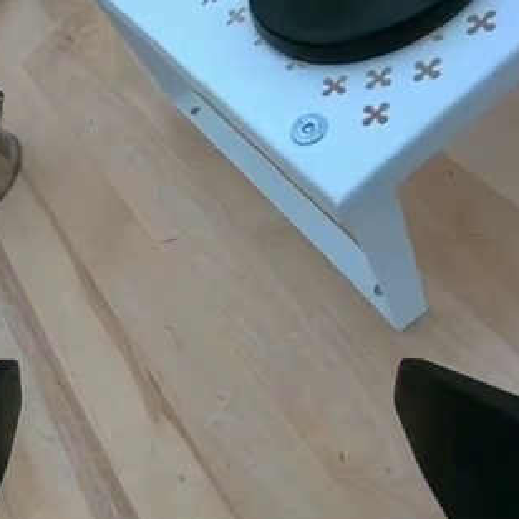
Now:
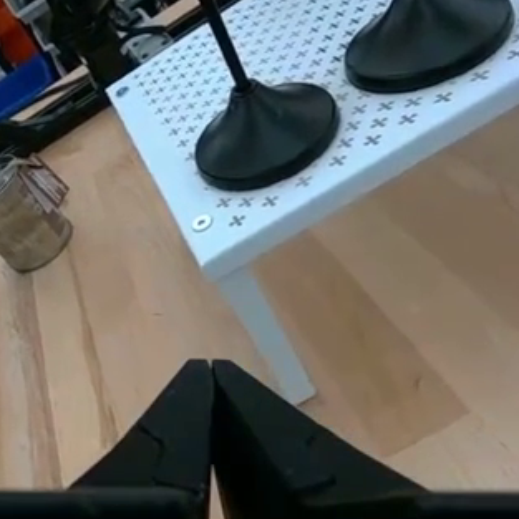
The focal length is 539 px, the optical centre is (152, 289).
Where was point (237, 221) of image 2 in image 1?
[377, 114]
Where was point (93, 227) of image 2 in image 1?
[48, 138]
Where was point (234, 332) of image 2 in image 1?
[284, 245]
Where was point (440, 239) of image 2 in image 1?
out of view
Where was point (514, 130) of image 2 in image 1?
out of view
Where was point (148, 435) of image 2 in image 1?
on the gripper
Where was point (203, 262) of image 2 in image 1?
[339, 195]
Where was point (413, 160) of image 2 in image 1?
out of view
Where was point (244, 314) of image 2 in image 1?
[373, 249]
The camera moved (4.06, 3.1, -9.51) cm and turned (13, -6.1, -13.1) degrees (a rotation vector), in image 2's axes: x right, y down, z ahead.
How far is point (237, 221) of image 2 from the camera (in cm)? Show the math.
In image 1: (377, 114)
Lens distortion: small
With the camera's turn undone = (377, 114) rotated by (-13, 6.1, 13.1) degrees = (459, 297)
Disparity in x = 459 - 237 = 222 px
Pixels from centre = 459 - 152 = 307 px
Depth = (focal length * move right - pixels from centre * move ahead) / disparity = (539 * 4.06 - 307 * (-9.51)) / 222 = (2188.34 - (-2919.57)) / 222 = 5107.91 / 222 = 23.0 cm
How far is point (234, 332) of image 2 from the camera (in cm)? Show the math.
In image 1: (284, 245)
Lens distortion: small
With the camera's turn undone = (284, 245) rotated by (-13, 6.1, 13.1) degrees = (341, 407)
Disparity in x = 341 - 234 = 107 px
Pixels from centre = 341 - 152 = 189 px
Depth = (focal length * move right - pixels from centre * move ahead) / disparity = (539 * 4.06 - 189 * (-9.51)) / 107 = (2188.34 - (-1797.39)) / 107 = 3985.73 / 107 = 37.2 cm
